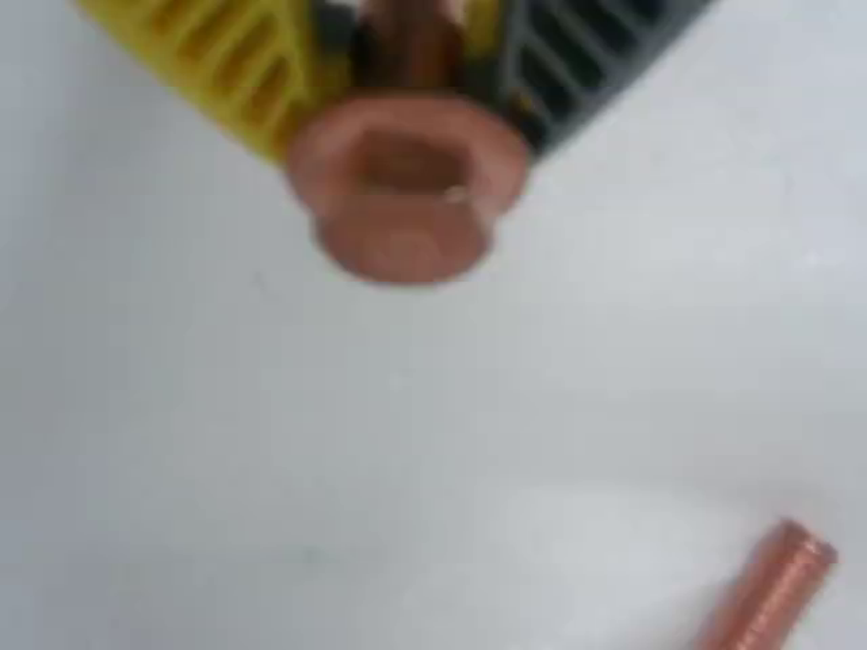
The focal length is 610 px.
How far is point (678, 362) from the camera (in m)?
0.188
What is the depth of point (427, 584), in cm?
18.4
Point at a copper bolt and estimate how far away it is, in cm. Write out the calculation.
Pixel: (790, 565)
Endpoints: (738, 579), (797, 619)
Size in pixels = sqrt((797 - 738)^2 + (619 - 579)^2) = 71 px
Actual size: about 2.0 cm
Distance from the camera = focal length * actual size / size in pixels = 610 * 2.0 / 71 = 17.2 cm
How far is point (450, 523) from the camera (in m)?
0.185
